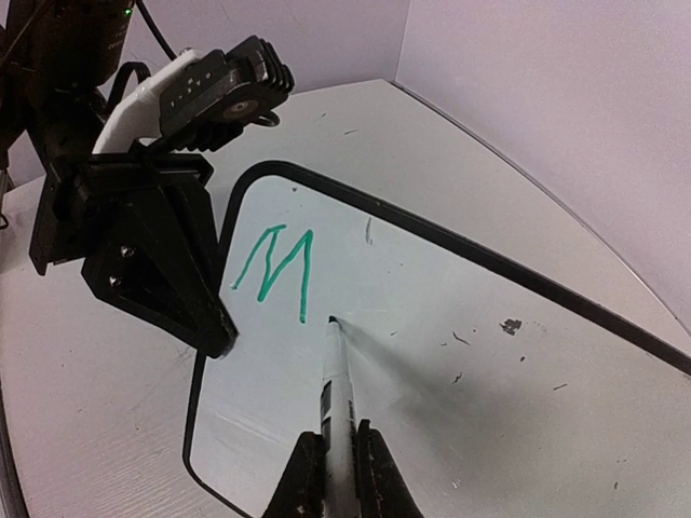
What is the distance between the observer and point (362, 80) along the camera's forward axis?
684mm

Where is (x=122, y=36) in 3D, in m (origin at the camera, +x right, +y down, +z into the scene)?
(-0.109, -0.114, 0.144)

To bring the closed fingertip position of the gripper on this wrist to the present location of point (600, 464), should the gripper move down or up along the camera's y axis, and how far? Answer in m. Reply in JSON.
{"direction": "down", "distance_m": 0.028}

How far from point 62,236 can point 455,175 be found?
1.526 ft

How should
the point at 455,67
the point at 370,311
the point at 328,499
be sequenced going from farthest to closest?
the point at 455,67
the point at 370,311
the point at 328,499

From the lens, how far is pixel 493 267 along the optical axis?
0.348 feet

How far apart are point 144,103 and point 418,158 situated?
43.4 centimetres

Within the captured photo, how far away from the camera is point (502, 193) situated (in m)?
0.469

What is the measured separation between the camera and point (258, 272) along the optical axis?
0.448 feet

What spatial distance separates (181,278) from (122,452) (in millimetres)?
187

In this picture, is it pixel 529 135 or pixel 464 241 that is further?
pixel 529 135

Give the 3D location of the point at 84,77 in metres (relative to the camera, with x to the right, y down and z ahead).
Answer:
(-0.127, -0.092, 0.142)

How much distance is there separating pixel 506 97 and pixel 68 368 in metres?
0.681

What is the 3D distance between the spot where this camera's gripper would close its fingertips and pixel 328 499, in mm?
26

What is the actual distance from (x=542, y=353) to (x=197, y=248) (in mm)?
143

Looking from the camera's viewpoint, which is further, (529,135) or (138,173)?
(529,135)

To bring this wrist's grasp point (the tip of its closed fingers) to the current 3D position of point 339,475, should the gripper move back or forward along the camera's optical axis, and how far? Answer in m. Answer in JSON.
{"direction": "back", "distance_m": 0.020}

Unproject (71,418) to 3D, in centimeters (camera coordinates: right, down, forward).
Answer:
(-21.7, 12.9, 23.2)

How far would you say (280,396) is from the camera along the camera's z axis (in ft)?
0.497

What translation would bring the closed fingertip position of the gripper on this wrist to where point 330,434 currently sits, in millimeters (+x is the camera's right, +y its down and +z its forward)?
(-4, -7, -7)

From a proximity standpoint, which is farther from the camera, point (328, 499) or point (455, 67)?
point (455, 67)

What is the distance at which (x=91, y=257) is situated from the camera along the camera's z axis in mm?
147

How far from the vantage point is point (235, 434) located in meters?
0.171

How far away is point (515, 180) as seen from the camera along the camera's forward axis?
19.49 inches

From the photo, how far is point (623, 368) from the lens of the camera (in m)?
0.097

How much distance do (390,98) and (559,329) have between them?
23.75 inches

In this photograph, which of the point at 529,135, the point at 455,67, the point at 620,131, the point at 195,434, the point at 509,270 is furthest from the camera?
the point at 455,67
